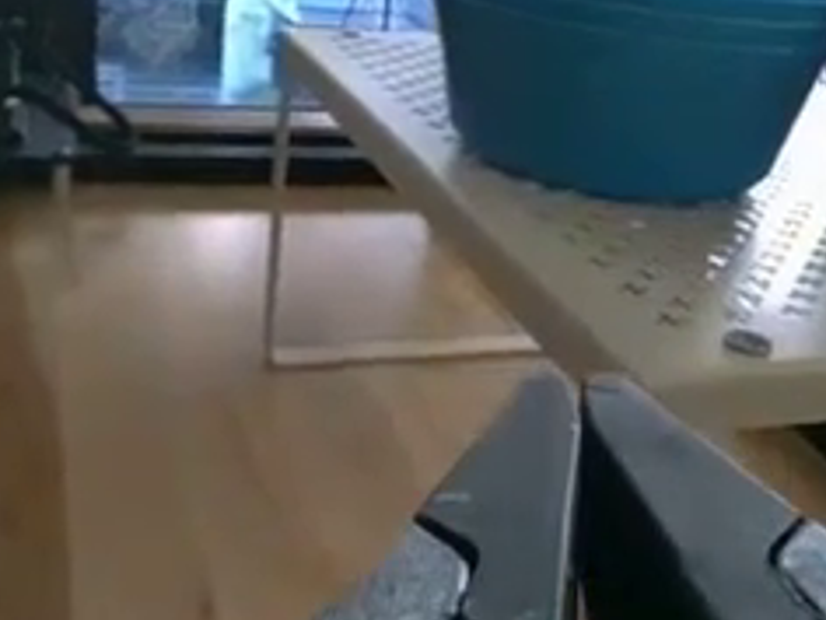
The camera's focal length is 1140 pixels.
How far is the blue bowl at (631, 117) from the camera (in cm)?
31.9
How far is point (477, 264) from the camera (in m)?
0.276
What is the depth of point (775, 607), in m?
0.063
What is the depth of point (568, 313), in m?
0.232
